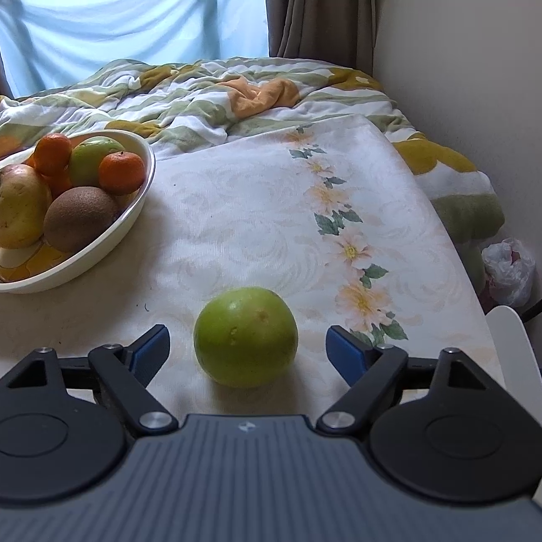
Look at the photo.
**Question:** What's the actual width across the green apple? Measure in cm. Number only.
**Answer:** 4.9

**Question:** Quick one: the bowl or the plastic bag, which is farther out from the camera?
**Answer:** plastic bag

